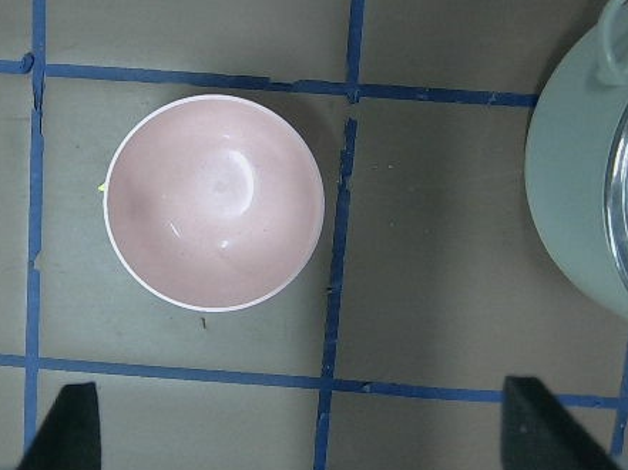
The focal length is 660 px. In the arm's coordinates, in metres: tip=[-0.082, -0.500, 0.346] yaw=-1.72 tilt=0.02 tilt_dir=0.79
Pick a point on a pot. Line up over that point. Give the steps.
Pot: at (615, 220)
Spot straight below the gripper: (273, 194)
Error right in the image: about 0.191 m
Error up in the image: about -0.002 m
Image right, in the arm's axes = (cos(yaw), sin(yaw)) = (cos(-1.72), sin(-1.72)) = (-0.149, -0.989)
Image up, in the arm's axes = (-sin(yaw), cos(yaw)) = (0.989, -0.149)
Move = error right * image right + error up * image up = 0.191 * (-0.149, -0.989) + (-0.002) * (0.989, -0.149) = (-0.030, -0.189) m
Goal = tip + move = (-0.082, -0.500) + (-0.030, -0.189) = (-0.112, -0.689) m
Distance to move = sqrt((-0.030)^2 + (-0.189)^2) = 0.191 m
Lined up to begin with (within 0.02 m)? 0.191 >= 0.02, so no
